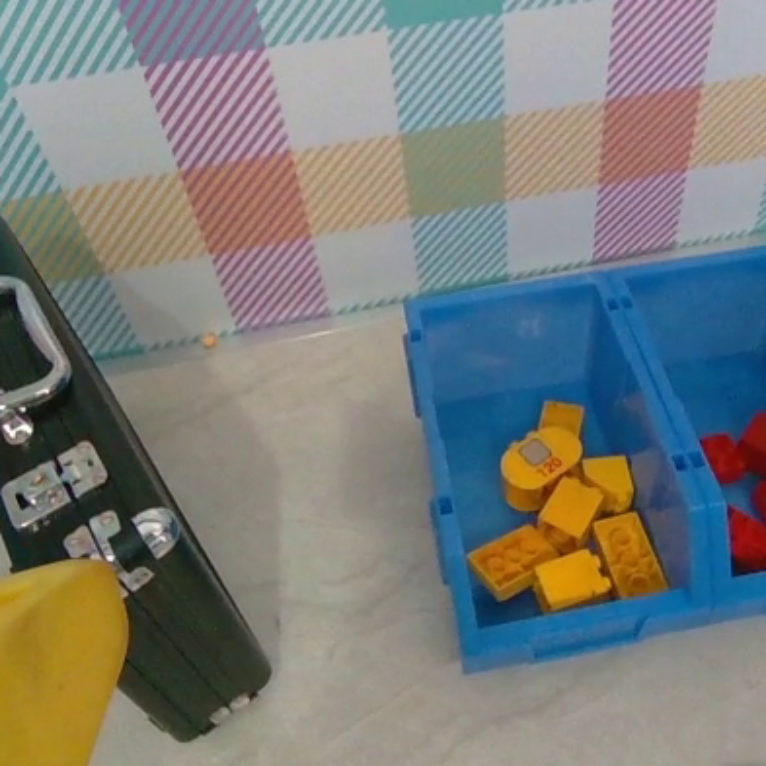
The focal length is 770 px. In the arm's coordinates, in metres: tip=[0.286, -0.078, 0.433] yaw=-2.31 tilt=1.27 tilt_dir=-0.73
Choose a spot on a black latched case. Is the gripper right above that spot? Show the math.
Black latched case: pixel (57, 484)
Going straight down, the gripper lands: below the image
Gap right in the image ≈ -0.189 m
Gap up in the image ≈ 0.148 m
Image right, in the arm's axes = (cos(yaw), sin(yaw)) = (cos(-2.31), sin(-2.31)) = (-0.674, -0.739)
Image up, in the arm's axes = (-sin(yaw), cos(yaw)) = (0.739, -0.674)
Move = gap right × image right + gap up × image up = -0.189 × (-0.674, -0.739) + 0.148 × (0.739, -0.674) = (0.237, 0.040) m
Goal = tip + move = (0.286, -0.078) + (0.237, 0.040) = (0.523, -0.038) m
Distance to move = √(0.237² + 0.040²) = 0.240 m
Lined up (within 0.02 m)? 0.240 ≥ 0.02, so no
